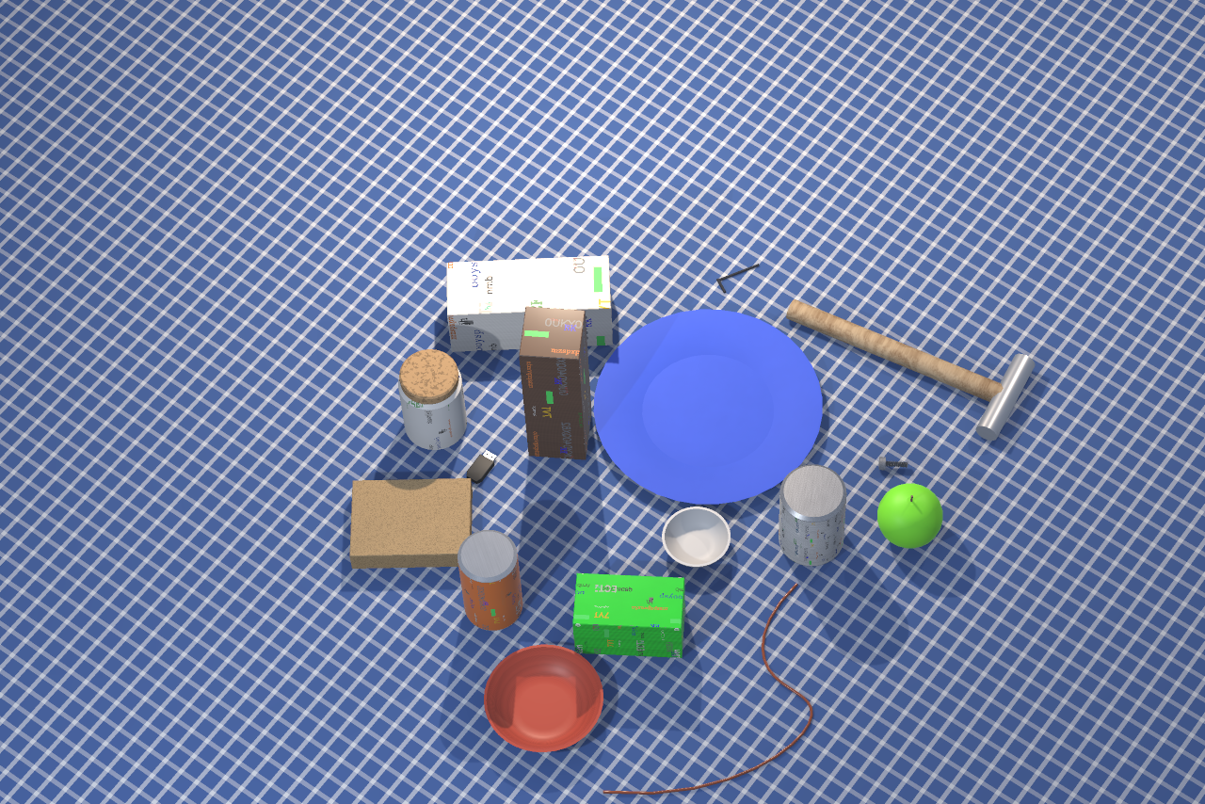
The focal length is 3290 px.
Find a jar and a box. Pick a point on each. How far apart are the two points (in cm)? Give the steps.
Jar: at (432, 399), depth: about 372.8 cm
Box: at (517, 285), depth: about 384.3 cm
Offset in the image plane: about 16.2 cm
Depth offset = 384.3 - 372.8 = 11.5 cm
Distance = sqrt(offset in the image plane^2 + depth offset^2) = sqrt(16.2^2 + 11.5^2) = 19.9 cm
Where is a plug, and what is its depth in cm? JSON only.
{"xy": [481, 467], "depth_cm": 379.9}
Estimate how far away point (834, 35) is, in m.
4.122
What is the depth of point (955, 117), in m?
4.050
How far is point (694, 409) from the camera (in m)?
3.837
